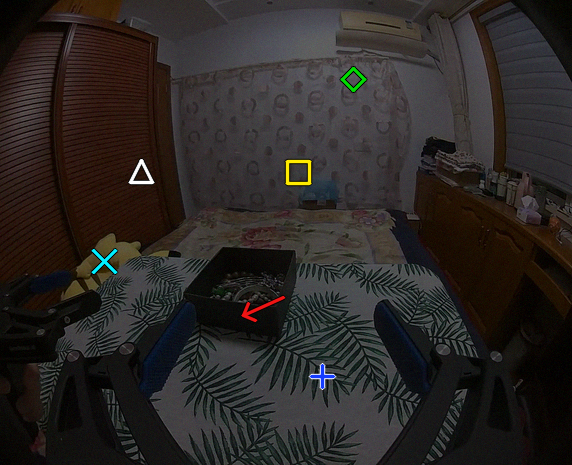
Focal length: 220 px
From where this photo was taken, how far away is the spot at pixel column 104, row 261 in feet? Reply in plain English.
Measured from the camera, the spot at pixel column 104, row 261 is 1.9 ft away.
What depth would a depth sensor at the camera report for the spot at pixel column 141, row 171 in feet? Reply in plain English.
The spot at pixel column 141, row 171 sits 3.5 ft from the camera.
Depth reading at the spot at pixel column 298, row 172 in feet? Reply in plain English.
The distance from the camera to the spot at pixel column 298, row 172 is 6.8 ft.
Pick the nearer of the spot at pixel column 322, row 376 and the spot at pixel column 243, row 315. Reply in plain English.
From the camera's viewpoint, the closer of the spot at pixel column 322, row 376 and the spot at pixel column 243, row 315 is the spot at pixel column 322, row 376.
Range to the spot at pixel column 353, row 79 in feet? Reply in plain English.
The range from the camera to the spot at pixel column 353, row 79 is 5.1 ft.
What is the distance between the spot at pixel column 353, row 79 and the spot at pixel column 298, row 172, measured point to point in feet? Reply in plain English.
The direct distance between the spot at pixel column 353, row 79 and the spot at pixel column 298, row 172 works out to 3.6 ft.
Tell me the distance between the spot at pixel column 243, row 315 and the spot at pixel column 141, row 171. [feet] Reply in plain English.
The distance from the spot at pixel column 243, row 315 to the spot at pixel column 141, row 171 is 4.1 ft.
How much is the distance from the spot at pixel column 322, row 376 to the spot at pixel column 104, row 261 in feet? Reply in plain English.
Straight-line distance, the spot at pixel column 322, row 376 to the spot at pixel column 104, row 261: 2.5 ft.
